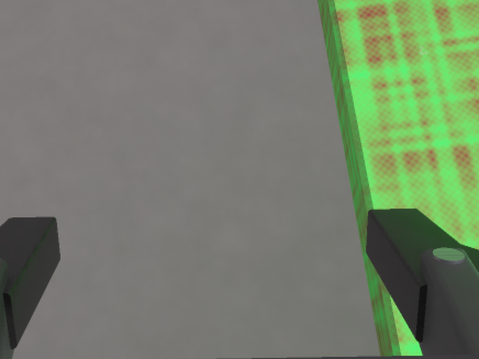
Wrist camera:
sideways alignment to the point at (390, 128) (inches; use signs: + is left) = -2.5
the point at (388, 69) up/down from approach axis (gripper frame) (inches; count down as positive) = -0.7
fingertip distance (the point at (377, 11)) (inches) = 5.6
forward gap from the fingertips along the gripper's pointing direction to the point at (388, 69) (inches) = 4.2
sideways offset of the point at (388, 69) from fingertips (inches; use signs: + is left) = -2.5
